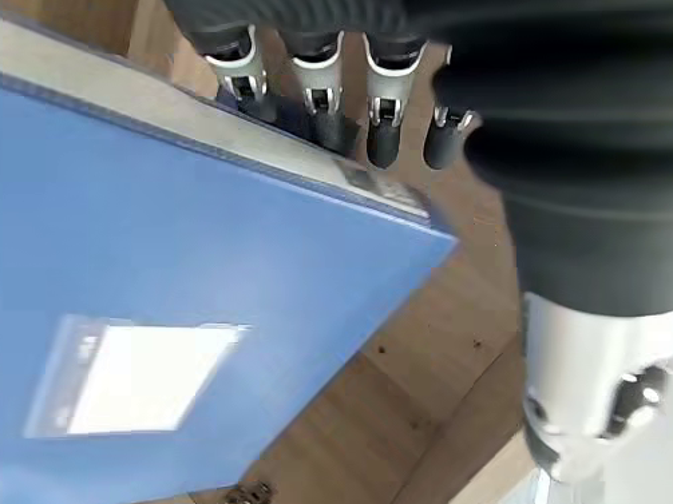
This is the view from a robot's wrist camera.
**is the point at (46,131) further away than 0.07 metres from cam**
yes

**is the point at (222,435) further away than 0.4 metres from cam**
no

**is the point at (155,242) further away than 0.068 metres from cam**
yes

